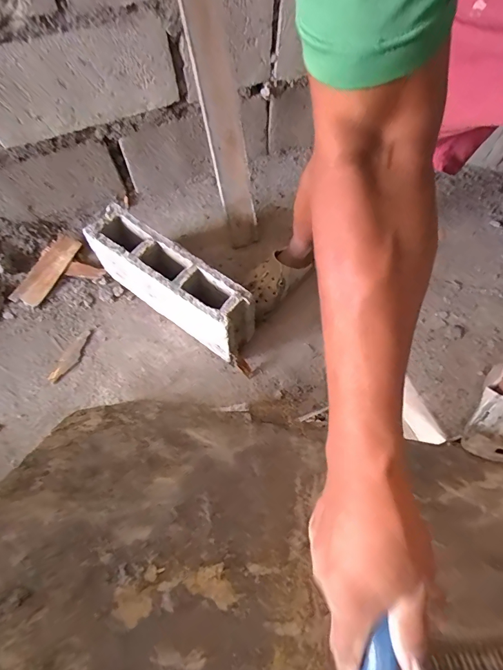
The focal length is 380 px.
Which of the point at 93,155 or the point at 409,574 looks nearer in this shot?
the point at 409,574

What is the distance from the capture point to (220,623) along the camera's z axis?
1.347 feet

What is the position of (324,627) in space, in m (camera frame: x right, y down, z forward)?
(0.079, 0.319, 0.414)

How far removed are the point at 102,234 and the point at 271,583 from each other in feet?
2.438

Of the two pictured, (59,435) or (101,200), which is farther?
(101,200)

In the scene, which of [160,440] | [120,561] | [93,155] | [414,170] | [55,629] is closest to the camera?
[414,170]

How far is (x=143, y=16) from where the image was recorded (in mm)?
753

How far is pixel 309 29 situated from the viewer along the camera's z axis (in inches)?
8.75

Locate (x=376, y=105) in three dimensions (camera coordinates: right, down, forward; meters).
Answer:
(0.077, -0.142, 0.235)

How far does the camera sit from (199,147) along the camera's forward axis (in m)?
1.085

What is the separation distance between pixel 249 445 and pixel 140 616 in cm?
37.7

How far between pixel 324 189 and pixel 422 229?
76mm

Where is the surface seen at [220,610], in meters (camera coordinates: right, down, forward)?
(-0.034, 0.309, 0.426)

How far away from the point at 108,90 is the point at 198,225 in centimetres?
39.0

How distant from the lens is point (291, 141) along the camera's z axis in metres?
1.188

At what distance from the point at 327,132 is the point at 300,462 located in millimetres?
589

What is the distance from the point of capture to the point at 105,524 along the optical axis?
1.757 feet

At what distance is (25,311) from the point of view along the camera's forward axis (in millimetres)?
1001

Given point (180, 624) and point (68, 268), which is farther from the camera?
point (68, 268)

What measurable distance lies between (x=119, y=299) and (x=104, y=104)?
0.460 m

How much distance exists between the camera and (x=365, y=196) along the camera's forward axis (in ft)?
0.834

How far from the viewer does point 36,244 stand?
1085 mm

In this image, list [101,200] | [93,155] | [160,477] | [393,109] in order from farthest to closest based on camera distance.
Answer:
[101,200]
[93,155]
[160,477]
[393,109]
